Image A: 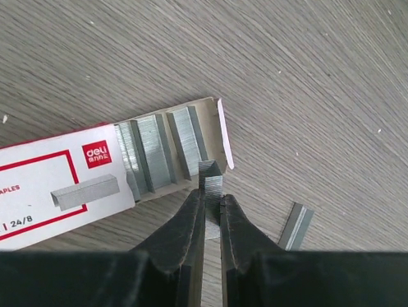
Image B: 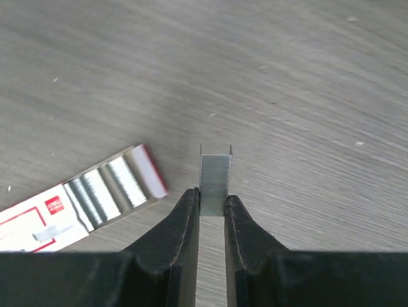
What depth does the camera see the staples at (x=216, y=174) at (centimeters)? 13.9
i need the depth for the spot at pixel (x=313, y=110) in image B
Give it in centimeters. 23.2
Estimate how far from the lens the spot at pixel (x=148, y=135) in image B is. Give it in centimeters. 22.3
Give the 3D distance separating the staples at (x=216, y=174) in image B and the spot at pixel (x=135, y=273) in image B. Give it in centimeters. 9.8
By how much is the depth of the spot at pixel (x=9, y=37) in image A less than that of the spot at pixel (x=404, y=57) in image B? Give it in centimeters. 10.8
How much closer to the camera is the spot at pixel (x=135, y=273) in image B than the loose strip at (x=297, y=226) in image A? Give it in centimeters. 17.0
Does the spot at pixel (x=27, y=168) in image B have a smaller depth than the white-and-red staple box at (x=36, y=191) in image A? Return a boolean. false
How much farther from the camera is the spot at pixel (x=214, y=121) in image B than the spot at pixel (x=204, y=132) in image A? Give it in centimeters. 5.3
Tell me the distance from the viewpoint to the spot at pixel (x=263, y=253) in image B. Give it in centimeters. 7.9
